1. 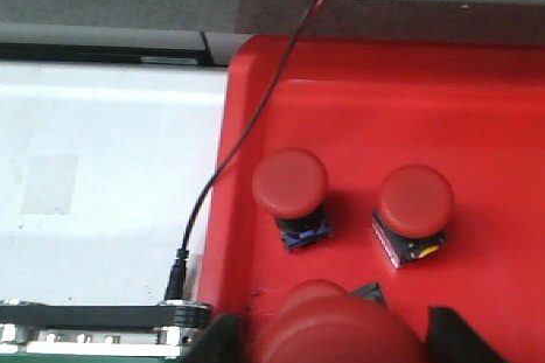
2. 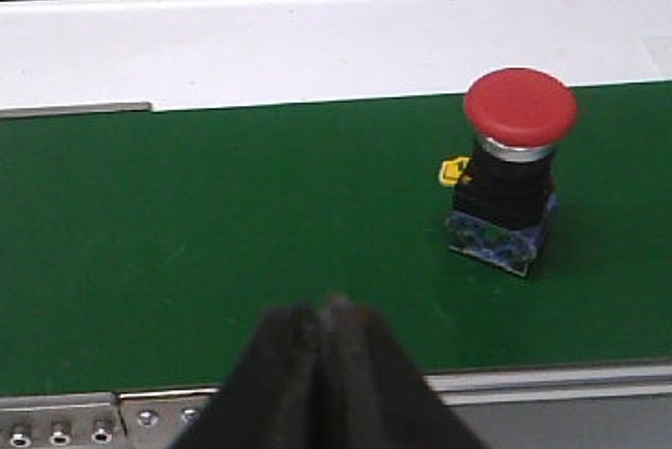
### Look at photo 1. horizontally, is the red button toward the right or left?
right

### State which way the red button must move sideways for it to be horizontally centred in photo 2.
left

